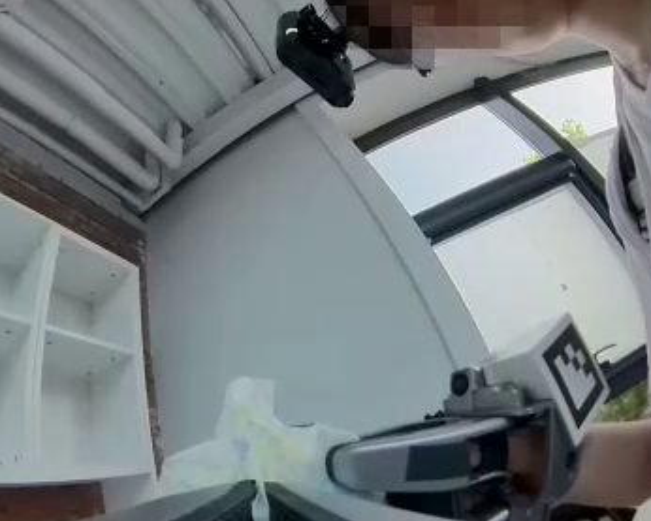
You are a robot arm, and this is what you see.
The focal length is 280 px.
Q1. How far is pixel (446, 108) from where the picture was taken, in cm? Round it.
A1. 161 centimetres.

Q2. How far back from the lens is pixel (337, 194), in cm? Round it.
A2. 110 centimetres.

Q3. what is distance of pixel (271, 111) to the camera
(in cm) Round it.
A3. 149 centimetres.

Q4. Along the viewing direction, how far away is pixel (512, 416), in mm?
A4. 145 millimetres.

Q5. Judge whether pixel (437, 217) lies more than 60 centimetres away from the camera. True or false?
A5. True.

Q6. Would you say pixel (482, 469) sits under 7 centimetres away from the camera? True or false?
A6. False.

